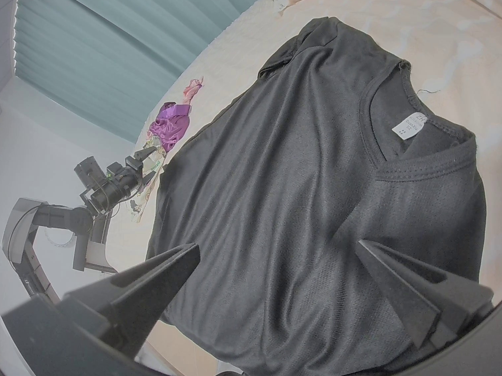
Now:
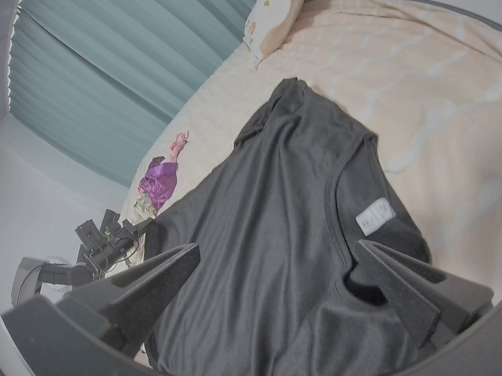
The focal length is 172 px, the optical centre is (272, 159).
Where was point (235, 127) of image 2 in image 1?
[257, 64]
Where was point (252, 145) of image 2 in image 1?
[278, 75]
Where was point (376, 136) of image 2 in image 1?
[409, 65]
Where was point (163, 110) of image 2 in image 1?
[174, 63]
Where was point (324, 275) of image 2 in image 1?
[359, 183]
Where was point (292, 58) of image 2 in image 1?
[321, 4]
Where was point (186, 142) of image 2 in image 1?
[200, 86]
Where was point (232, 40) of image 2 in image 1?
out of view
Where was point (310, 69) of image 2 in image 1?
[342, 12]
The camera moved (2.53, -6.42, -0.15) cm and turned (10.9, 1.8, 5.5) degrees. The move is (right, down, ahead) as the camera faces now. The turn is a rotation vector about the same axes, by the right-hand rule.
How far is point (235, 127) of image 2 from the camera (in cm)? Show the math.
In image 1: (257, 64)
Lens distortion: too large to triangulate
Depth by eye ≈ 40.0 cm
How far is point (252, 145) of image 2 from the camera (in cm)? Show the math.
In image 1: (278, 75)
Lens distortion: too large to triangulate
Depth by eye ≈ 29.8 cm
